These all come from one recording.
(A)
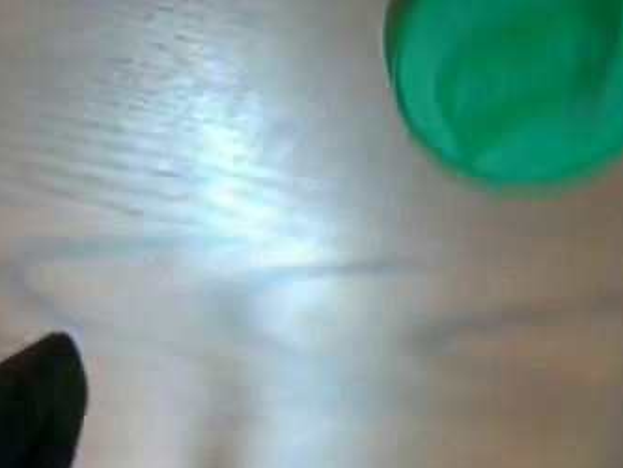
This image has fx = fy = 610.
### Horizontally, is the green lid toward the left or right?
right

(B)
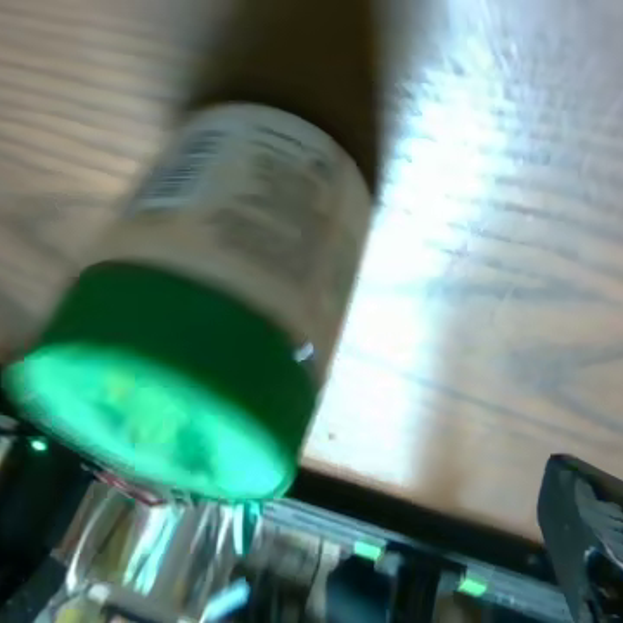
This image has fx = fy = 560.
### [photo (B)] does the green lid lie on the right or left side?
left

